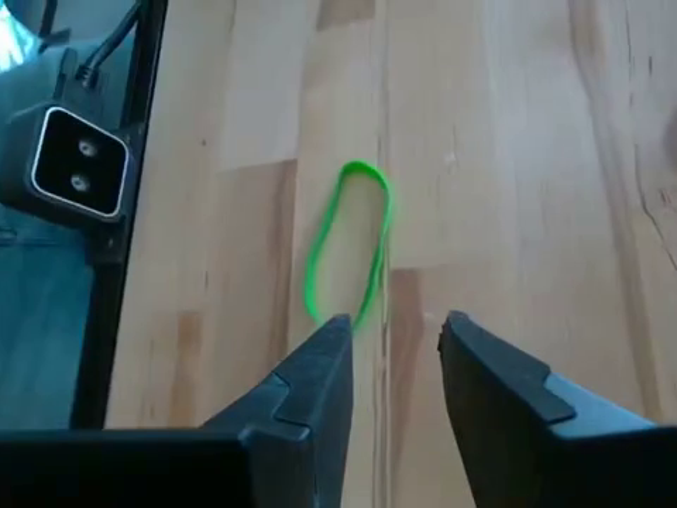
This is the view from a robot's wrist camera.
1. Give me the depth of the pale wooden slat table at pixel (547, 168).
~0.167 m
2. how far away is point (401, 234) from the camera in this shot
~0.182 m
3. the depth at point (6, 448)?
~0.035 m
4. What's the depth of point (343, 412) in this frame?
~0.080 m
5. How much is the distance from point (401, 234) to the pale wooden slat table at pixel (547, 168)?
~0.060 m
